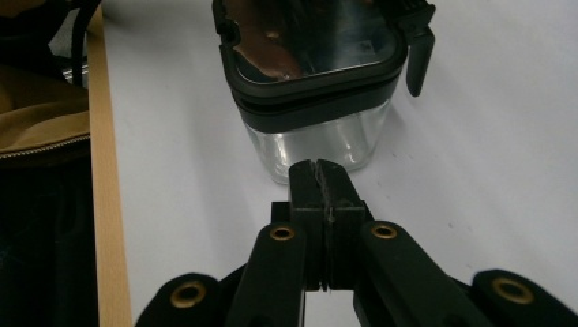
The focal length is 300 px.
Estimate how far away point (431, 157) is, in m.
0.188
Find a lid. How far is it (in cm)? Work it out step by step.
Position in the image: (311, 48)
Edges: (221, 52), (406, 52)
Size in pixels = 406 - 221 = 185 px
Physical size ~ 7.3 cm
Distance from the camera = focal length * physical size / size in pixels = 300 * 7.3 / 185 = 11.8 cm
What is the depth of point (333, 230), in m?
0.077
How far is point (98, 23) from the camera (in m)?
0.285
